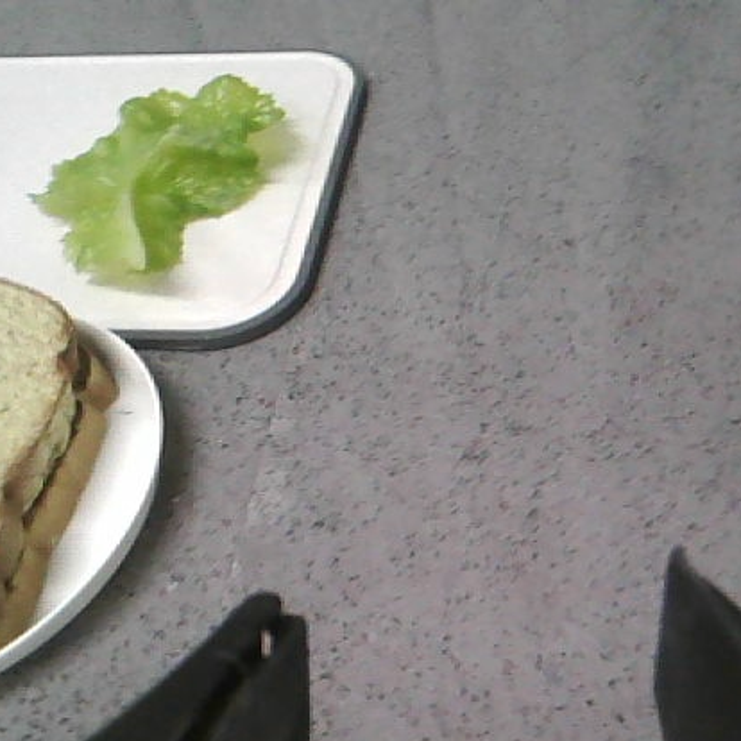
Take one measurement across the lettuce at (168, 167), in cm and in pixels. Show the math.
Actual span: about 13.2 cm
Endpoints: (69, 257), (255, 89)
Span in the image = sqrt((255 - 69)^2 + (257 - 89)^2) = 251 px
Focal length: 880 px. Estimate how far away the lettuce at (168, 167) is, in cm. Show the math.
Depth = focal length * actual span / span in the image = 880 * 13.2 / 251 = 46.3 cm
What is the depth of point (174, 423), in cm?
36.6
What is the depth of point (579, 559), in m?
0.312
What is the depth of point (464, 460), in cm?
34.3
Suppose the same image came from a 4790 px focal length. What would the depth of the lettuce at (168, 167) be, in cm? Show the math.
Depth = focal length * actual span / span in the image = 4790 * 13.2 / 251 = 251.9 cm
